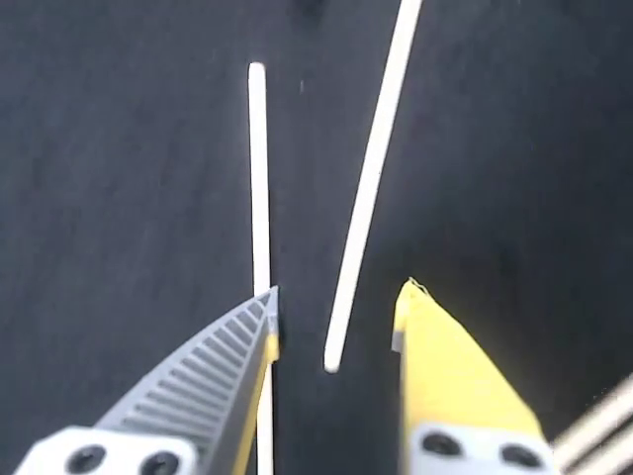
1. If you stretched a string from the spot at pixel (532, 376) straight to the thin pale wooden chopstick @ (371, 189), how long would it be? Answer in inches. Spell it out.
Four inches
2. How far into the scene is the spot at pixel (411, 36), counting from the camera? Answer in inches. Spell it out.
Six inches
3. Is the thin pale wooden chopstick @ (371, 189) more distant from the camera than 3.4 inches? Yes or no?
Yes
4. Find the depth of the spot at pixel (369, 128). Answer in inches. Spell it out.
Six inches
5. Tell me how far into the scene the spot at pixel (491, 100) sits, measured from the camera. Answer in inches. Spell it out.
Six inches
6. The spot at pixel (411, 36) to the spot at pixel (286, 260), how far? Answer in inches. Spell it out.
Three inches
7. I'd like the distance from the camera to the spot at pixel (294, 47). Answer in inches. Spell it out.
Six inches
